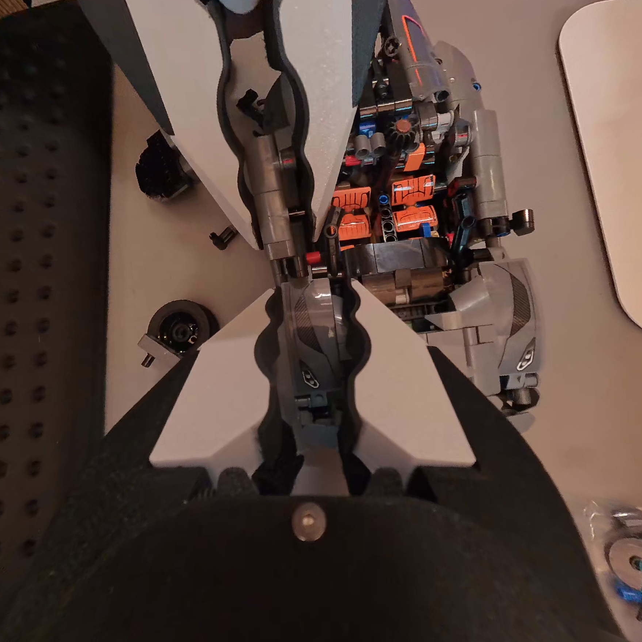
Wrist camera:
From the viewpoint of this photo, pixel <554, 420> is 172 mm away.
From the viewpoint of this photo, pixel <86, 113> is 211 mm away.
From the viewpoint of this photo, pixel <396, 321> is 107 mm away.
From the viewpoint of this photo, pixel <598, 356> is 175 mm away.
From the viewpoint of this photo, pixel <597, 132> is 189 mm away.
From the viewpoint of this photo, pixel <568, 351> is 176 mm away.
